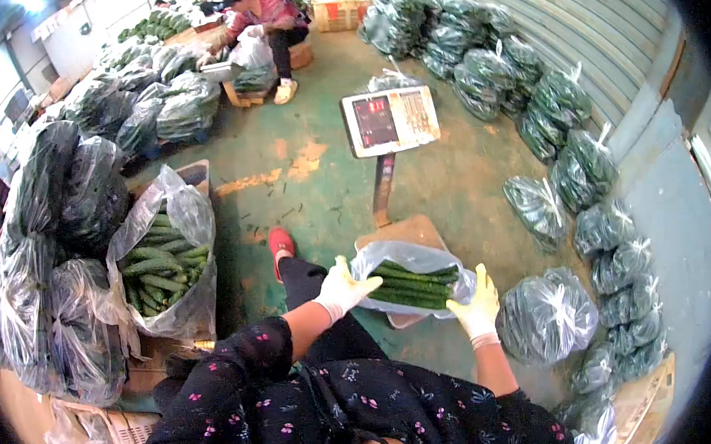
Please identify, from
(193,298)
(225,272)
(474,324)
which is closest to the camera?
(474,324)

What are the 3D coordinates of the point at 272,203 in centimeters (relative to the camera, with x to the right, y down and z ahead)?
(-35.7, -7.7, 106.7)

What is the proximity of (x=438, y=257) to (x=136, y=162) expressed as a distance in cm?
159.1

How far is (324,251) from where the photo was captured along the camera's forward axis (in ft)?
3.114

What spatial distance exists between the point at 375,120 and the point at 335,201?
1.762 ft

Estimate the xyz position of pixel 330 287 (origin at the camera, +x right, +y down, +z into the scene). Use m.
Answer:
(-0.045, 0.120, 0.464)

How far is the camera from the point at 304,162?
118.6cm

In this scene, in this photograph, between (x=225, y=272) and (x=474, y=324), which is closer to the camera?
(x=474, y=324)

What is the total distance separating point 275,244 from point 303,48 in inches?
58.47

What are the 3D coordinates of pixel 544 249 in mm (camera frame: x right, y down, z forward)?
(878, 133, 952)

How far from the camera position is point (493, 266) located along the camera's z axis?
3.070ft

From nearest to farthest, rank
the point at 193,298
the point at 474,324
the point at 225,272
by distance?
the point at 474,324 < the point at 193,298 < the point at 225,272

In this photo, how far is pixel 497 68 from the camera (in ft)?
3.550

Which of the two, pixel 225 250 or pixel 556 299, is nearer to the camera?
pixel 556 299

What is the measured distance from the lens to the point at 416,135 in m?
0.610

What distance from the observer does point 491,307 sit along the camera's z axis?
0.470 metres

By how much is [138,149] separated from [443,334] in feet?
5.768

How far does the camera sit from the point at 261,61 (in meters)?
1.264

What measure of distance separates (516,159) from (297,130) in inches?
49.06

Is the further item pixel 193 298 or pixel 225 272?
pixel 225 272

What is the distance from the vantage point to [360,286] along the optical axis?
48.5 centimetres

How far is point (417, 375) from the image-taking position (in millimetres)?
249

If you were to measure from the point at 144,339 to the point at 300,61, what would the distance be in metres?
1.804
